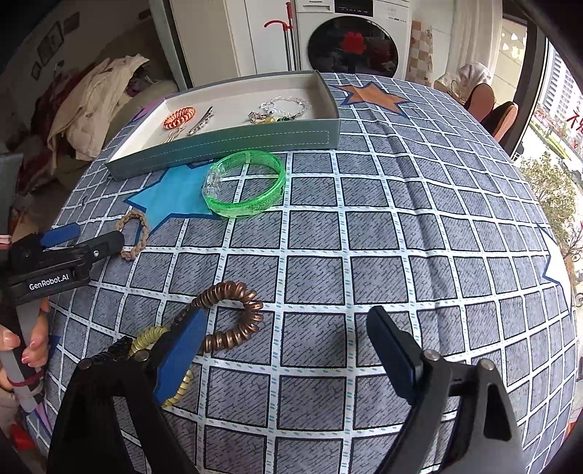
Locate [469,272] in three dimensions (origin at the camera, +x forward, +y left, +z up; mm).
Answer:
(130, -143, -18)

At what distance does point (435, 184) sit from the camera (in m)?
0.177

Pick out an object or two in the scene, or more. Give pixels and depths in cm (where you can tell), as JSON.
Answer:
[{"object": "brown coil tie", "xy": [233, 310]}, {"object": "tray", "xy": [233, 140], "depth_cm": 20.2}, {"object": "yellow coil tie", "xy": [149, 337]}]

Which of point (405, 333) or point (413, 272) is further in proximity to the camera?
point (413, 272)

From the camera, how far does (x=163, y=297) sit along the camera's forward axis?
0.145 metres

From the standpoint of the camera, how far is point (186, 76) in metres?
0.803

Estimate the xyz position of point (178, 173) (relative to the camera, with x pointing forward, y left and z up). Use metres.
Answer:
(0.220, 0.119, 0.085)

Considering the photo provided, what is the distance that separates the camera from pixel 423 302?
0.412 ft

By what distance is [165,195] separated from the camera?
20.2 centimetres

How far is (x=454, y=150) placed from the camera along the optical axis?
0.208 metres

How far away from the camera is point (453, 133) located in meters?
0.226

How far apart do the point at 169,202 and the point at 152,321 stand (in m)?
0.115

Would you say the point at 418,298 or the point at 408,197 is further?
the point at 408,197

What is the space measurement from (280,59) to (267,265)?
1.346 m

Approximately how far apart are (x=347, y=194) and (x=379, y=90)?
30.5 cm

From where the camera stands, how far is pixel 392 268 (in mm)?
140

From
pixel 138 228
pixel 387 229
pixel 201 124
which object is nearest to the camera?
pixel 387 229

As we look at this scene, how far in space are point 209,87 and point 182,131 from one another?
12.6 centimetres
